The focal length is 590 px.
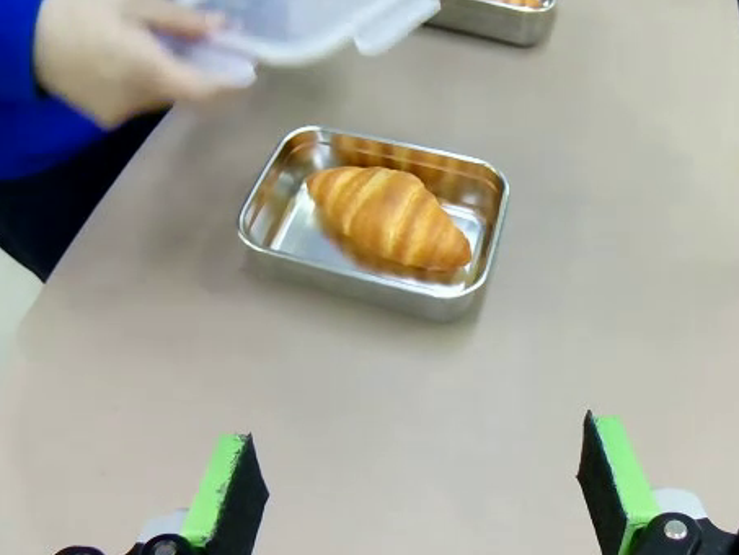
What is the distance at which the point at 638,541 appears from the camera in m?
0.095

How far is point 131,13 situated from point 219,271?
21.6 centimetres

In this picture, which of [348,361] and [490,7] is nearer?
[348,361]

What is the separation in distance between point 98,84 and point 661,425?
44.5 centimetres

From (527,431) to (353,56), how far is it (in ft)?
1.399

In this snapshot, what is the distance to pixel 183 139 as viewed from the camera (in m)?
0.551

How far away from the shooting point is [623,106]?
1.825ft

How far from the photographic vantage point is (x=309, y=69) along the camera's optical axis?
0.598 metres

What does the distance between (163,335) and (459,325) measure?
0.741 ft

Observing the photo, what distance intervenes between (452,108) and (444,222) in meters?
0.170

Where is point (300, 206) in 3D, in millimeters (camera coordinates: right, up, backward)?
(-58, 59, -494)

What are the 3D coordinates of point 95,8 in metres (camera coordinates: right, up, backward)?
(-0.172, 0.164, -0.313)

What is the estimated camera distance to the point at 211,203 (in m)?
0.505

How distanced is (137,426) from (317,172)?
0.832ft

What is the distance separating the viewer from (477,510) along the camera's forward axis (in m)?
0.362

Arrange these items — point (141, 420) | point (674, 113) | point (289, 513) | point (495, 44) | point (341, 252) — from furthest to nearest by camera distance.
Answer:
point (495, 44)
point (674, 113)
point (341, 252)
point (141, 420)
point (289, 513)

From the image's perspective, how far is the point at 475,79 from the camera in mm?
580

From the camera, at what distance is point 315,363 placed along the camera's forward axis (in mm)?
423

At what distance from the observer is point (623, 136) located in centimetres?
53.4

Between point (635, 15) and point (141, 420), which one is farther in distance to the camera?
point (635, 15)

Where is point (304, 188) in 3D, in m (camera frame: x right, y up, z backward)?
(-0.056, 0.076, -0.500)

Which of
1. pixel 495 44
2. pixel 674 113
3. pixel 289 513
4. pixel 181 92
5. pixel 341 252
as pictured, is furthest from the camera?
pixel 495 44
